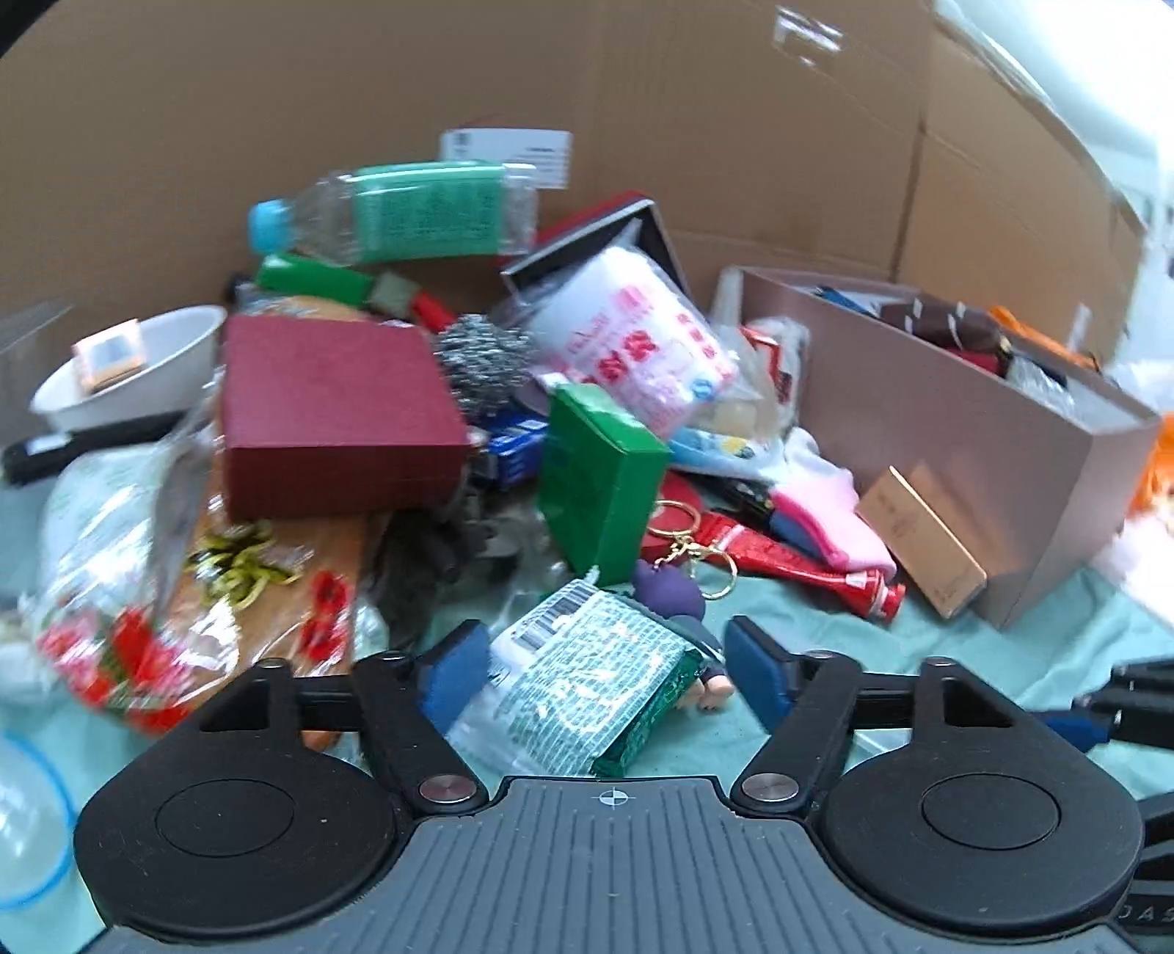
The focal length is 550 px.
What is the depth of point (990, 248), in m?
0.50
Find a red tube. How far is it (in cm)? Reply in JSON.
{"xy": [866, 594], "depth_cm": 22.8}
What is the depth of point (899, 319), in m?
0.38
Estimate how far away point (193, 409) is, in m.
0.17
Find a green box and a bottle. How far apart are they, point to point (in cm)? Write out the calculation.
Green box: at (605, 465), depth ≈ 19.4 cm
Bottle: at (422, 210), depth ≈ 24.1 cm
Offset in the image plane ≈ 16.5 cm
Depth offset = 24.1 − 19.4 = 4.7 cm
Straight-line distance = √(offset in the image plane² + depth offset²) = √(16.5² + 4.7²) = 17.2 cm
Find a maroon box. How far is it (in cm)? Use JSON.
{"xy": [340, 415], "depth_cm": 15.3}
